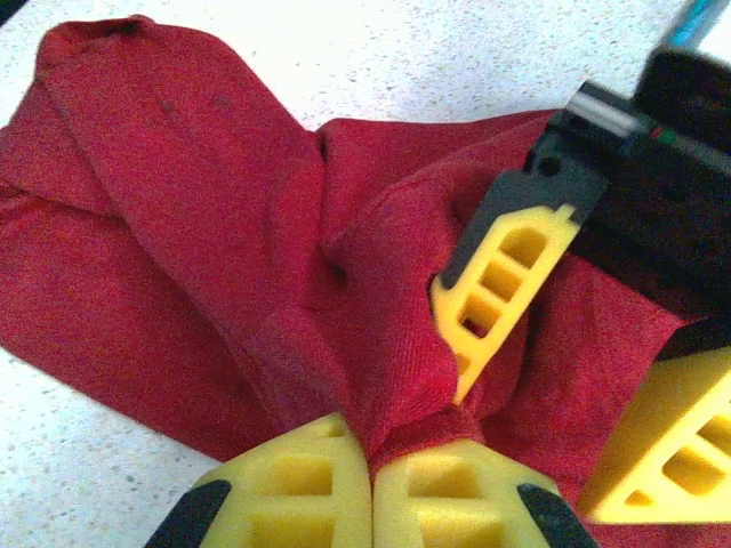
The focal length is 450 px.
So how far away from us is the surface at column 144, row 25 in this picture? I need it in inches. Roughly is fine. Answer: 15 inches
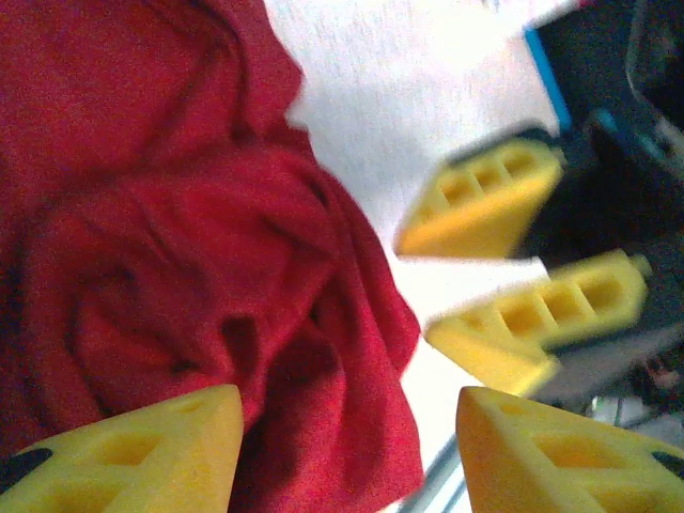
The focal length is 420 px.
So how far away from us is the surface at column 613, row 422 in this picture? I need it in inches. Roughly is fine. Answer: 18 inches
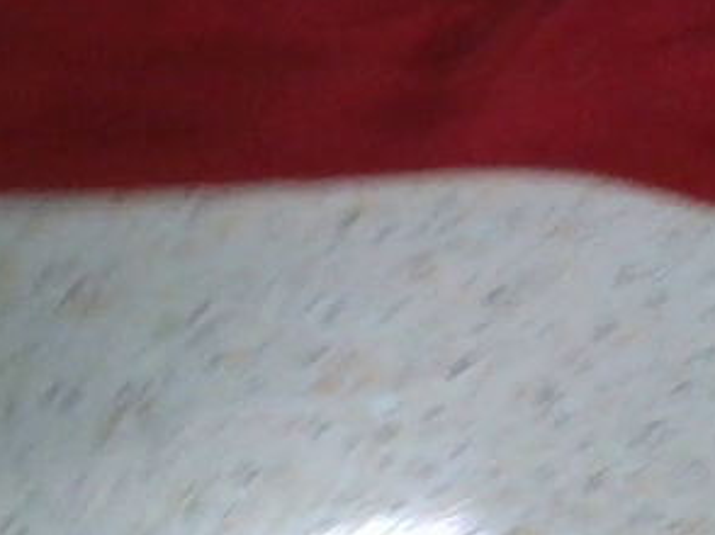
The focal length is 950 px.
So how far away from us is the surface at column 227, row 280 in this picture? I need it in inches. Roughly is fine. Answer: 7 inches
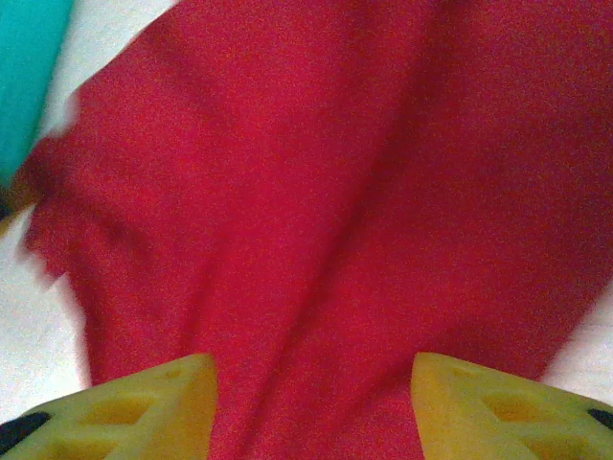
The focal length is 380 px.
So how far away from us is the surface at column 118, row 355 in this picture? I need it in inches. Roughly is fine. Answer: 12 inches
